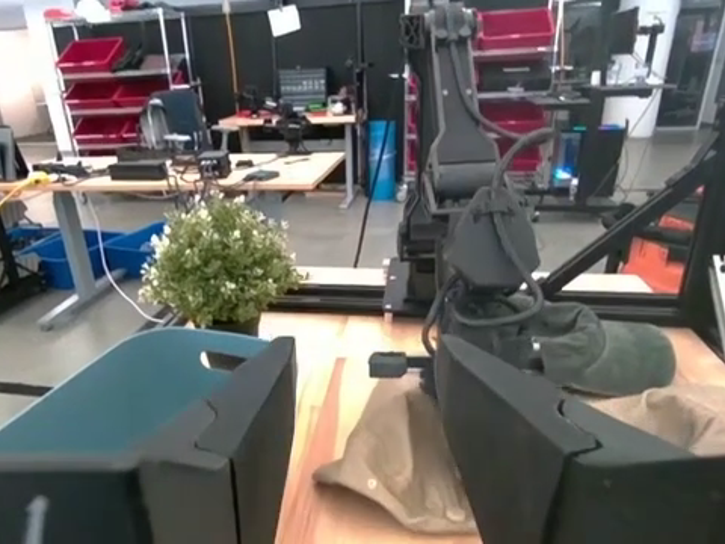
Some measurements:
[request] how far sideways is the hat at pixel 396,469 from the tool tip
No need to be exact.
[reply] 6 cm to the right
[request] My camera shows the hat at pixel 396,469; should I move up or down in this frame to point straight at it?
[reply] down
[request] Along the approach direction, how far must the gripper still advance to reach the hat at pixel 396,469? No need to be exact.
[reply] 28 cm
